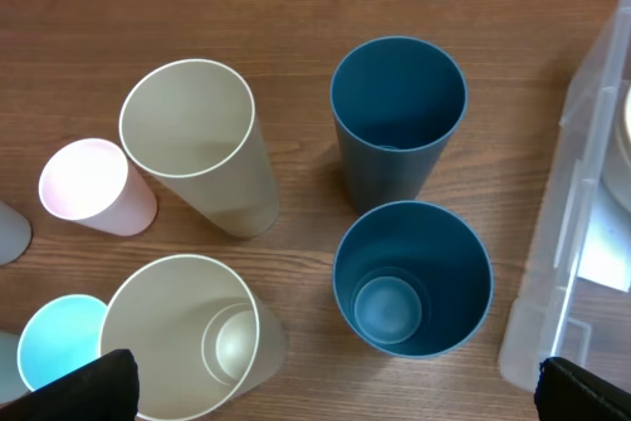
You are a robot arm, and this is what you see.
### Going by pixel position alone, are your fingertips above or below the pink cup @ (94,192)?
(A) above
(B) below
(B)

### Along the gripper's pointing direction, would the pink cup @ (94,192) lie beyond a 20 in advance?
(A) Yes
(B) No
(B)

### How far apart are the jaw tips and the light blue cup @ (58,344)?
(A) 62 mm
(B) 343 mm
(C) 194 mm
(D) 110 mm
(B)

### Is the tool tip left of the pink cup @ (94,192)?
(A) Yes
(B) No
(B)

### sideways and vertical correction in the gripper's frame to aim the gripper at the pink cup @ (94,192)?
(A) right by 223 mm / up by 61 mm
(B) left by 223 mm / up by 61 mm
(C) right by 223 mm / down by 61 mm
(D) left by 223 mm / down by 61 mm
(D)

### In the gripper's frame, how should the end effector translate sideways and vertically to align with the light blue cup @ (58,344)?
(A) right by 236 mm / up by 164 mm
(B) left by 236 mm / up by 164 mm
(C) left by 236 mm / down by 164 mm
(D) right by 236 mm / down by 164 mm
(C)

